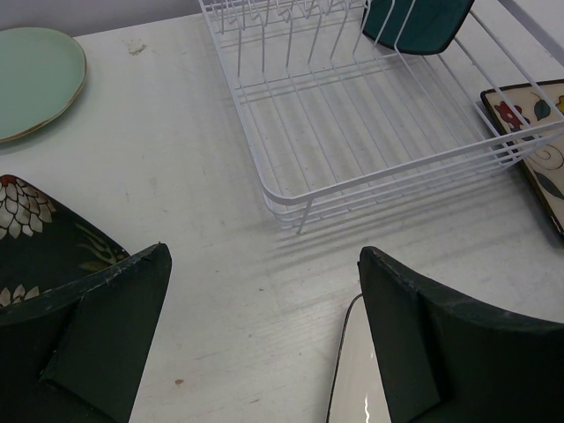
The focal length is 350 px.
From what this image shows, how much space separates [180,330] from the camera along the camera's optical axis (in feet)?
1.031

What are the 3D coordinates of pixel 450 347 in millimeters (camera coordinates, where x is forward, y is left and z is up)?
(71, -36, -28)

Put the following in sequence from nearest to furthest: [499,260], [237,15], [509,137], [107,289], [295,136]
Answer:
[107,289]
[509,137]
[499,260]
[295,136]
[237,15]

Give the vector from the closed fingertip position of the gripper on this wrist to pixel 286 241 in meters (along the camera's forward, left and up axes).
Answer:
(0.204, -0.017, -0.011)

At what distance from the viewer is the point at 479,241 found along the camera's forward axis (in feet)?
1.160

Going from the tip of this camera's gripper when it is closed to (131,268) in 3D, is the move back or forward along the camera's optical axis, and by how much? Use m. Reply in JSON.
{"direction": "back", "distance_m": 0.035}

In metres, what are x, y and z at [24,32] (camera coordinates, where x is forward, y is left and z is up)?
(0.468, 0.344, 0.250)

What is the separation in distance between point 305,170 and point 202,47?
24.9 centimetres

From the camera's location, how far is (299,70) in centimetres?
46.4

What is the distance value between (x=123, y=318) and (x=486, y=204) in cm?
38.6

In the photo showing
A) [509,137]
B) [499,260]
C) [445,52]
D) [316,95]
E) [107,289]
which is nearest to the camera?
[107,289]

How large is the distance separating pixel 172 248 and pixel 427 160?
24.9 cm

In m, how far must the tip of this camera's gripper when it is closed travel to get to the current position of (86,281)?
0.070

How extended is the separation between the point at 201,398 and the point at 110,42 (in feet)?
1.574

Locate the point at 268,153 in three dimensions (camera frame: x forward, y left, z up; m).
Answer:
(0.401, 0.008, 0.071)

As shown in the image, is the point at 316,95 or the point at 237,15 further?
the point at 237,15

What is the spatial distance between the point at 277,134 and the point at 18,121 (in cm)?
31.5

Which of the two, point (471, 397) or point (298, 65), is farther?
point (298, 65)

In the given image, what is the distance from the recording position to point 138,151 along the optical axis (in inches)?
15.88

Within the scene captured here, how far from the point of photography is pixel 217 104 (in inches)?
17.18

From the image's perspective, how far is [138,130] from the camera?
41.7cm

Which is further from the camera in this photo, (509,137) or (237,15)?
(237,15)

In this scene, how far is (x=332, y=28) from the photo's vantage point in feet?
1.655

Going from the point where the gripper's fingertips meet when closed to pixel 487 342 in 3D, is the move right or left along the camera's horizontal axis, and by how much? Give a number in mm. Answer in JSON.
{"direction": "right", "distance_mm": 42}

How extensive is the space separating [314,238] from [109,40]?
413 mm

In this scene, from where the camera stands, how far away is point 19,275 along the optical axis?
329 millimetres

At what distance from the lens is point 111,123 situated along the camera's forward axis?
0.422m
